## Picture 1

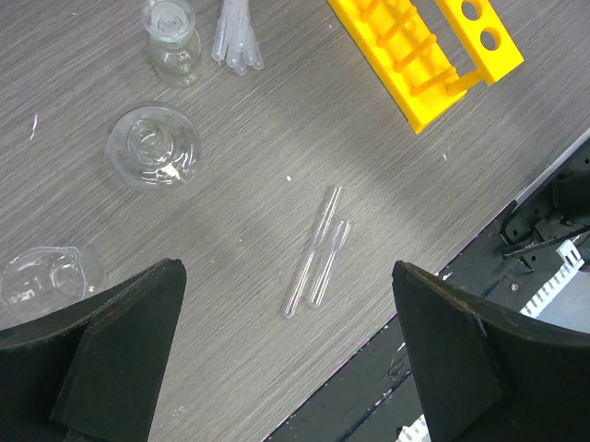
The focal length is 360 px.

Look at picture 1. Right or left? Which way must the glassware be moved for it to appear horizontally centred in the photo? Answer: Right
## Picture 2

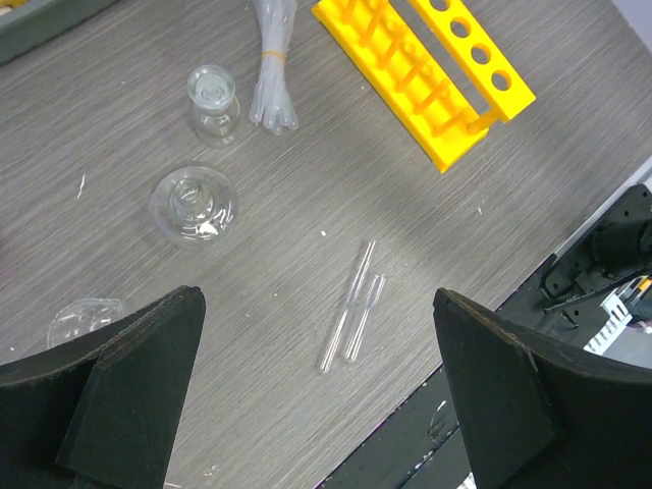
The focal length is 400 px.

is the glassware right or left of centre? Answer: Left
